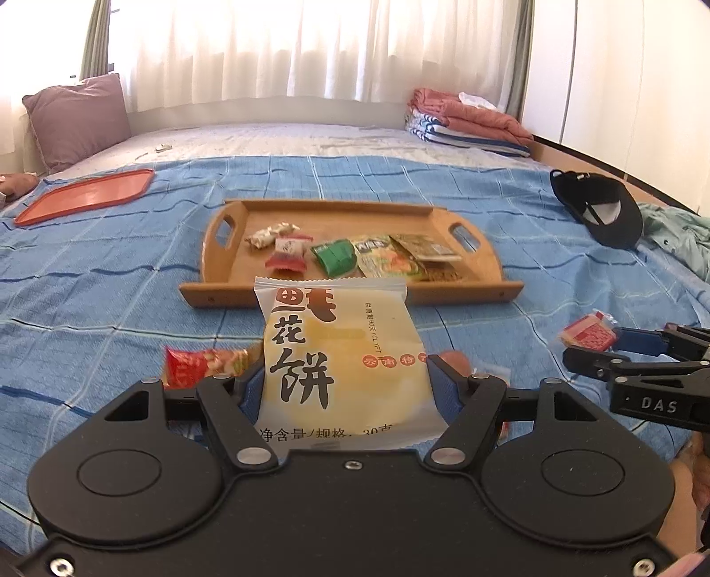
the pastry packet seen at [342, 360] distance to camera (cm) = 14.1
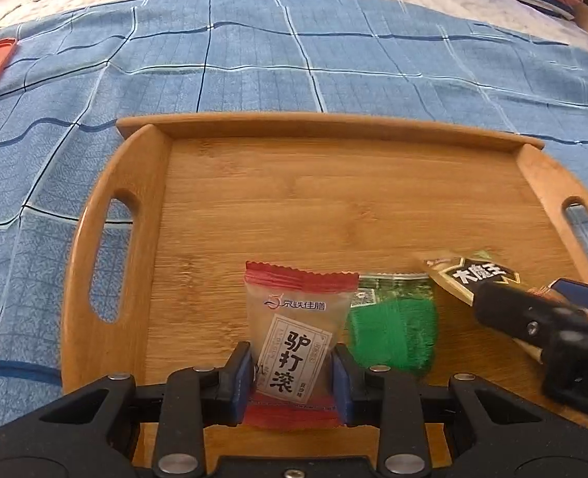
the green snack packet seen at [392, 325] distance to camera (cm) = 17.5
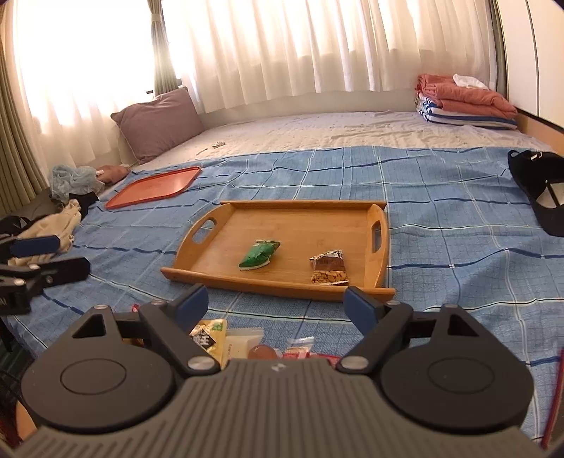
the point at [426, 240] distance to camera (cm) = 40.9
